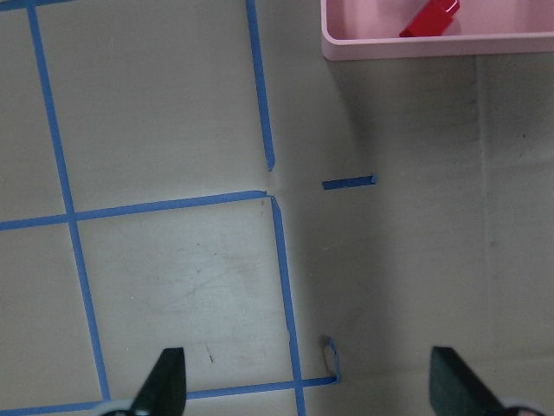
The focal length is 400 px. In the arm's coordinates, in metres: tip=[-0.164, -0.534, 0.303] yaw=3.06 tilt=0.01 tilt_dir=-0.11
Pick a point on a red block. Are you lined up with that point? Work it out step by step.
Red block: at (428, 16)
Going straight down, the gripper lands at: (295, 229)
Offset right in the picture: about 0.137 m
Offset up in the picture: about 0.220 m
Picture right, in the arm's axes = (cos(yaw), sin(yaw)) = (cos(3.06), sin(3.06)) = (-0.997, 0.082)
Picture up, in the arm's axes = (-sin(yaw), cos(yaw)) = (-0.082, -0.997)
Move = offset right * picture right + offset up * picture up = 0.137 * (-0.997, 0.082) + 0.220 * (-0.082, -0.997) = (-0.155, -0.208) m
Goal = tip + move = (-0.164, -0.534) + (-0.155, -0.208) = (-0.319, -0.742) m
Length of the move = sqrt((-0.155)^2 + (-0.208)^2) = 0.259 m
Lined up (within 0.02 m)? 0.259 >= 0.02, so no
